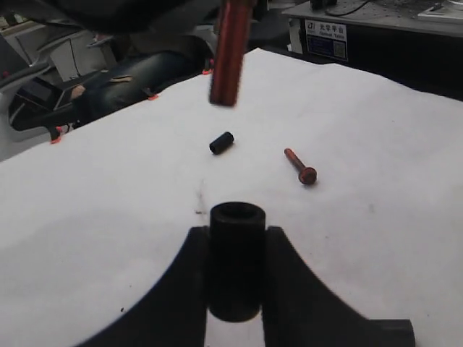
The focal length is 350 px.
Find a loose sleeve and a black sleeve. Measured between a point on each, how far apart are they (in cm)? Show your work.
Loose sleeve: at (222, 142), depth ≈ 48.1 cm
Black sleeve: at (236, 270), depth ≈ 10.4 cm
Gap across the image ≈ 5.8 cm
Depth gap = 48.1 - 10.4 = 37.7 cm
Distance = sqrt(gap across the image^2 + depth gap^2) = sqrt(5.8^2 + 37.7^2) = 38.1 cm
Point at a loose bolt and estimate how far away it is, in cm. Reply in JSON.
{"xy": [300, 165], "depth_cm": 40.3}
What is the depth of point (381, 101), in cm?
49.9
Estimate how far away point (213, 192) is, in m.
0.416
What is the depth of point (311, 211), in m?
0.356
